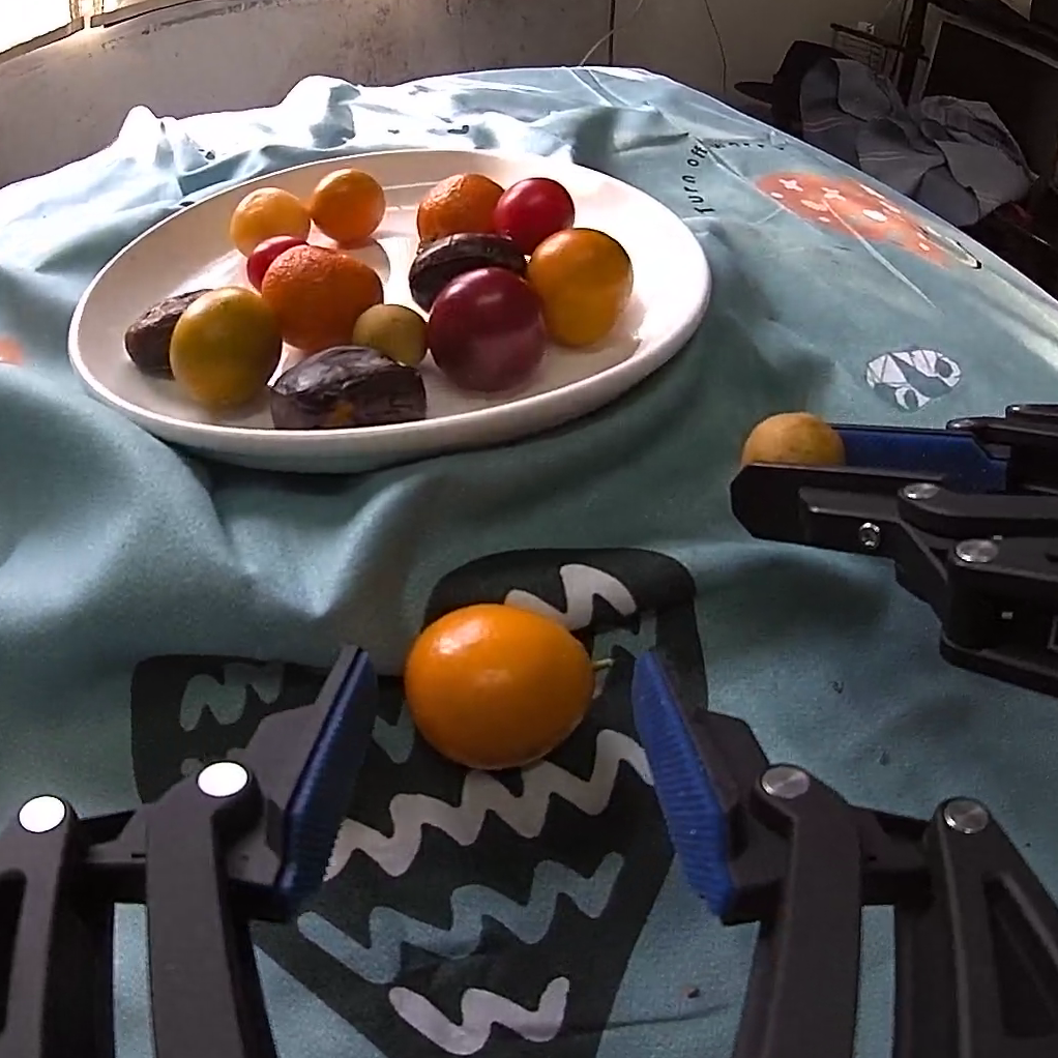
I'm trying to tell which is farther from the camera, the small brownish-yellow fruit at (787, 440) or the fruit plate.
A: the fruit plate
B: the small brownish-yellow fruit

A

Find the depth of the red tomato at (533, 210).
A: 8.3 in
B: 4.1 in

A

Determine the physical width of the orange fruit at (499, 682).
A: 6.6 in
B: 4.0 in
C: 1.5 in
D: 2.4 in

C

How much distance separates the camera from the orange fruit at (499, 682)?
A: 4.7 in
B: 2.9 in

A

